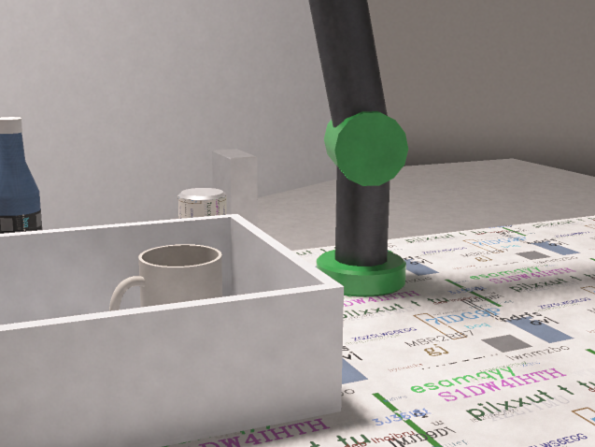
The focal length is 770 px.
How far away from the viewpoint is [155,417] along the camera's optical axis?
63.4cm

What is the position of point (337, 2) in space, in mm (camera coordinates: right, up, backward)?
(49, 270, -940)

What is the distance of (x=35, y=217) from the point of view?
3.171 ft

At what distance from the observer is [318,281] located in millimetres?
694

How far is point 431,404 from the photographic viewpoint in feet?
2.359

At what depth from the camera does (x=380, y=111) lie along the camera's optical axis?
3.237 feet

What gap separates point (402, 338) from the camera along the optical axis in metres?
0.876

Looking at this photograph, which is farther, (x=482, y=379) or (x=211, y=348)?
(x=482, y=379)

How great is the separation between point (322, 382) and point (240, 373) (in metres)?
0.080

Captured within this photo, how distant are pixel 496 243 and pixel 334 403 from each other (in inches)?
25.99

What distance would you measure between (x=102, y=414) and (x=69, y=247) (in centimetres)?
29.4

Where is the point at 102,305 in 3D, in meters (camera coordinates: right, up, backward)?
(-0.226, -0.095, -0.892)

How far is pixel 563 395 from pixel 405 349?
0.574 feet

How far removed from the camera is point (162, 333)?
0.620 metres

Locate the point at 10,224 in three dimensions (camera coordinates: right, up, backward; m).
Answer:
(-0.354, -0.002, -0.950)

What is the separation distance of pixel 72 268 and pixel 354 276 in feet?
1.163

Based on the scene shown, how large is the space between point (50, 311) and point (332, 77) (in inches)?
17.44

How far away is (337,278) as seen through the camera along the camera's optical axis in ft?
3.320

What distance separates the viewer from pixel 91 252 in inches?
34.38
